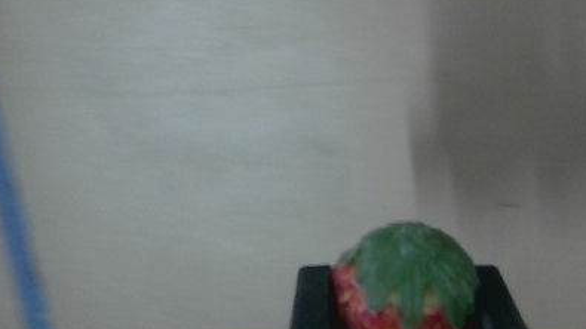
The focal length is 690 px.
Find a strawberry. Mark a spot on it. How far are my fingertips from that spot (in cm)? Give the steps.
Where the fingertips would meet: at (398, 310), depth ≈ 16.0 cm
Strawberry: at (405, 283), depth ≈ 13.0 cm
Forward = object depth − fingertip depth = 13.0 − 16.0 = -3.0 cm
Right of the fingertips ≈ -0.1 cm
Down from the fingertips ≈ -1.6 cm
Distance = √(forward² + right² + down²) = √((-3.0)² + (-0.1)² + (-1.6)²) = 3.4 cm
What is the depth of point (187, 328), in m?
0.219
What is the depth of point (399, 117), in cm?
18.8
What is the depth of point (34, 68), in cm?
20.1
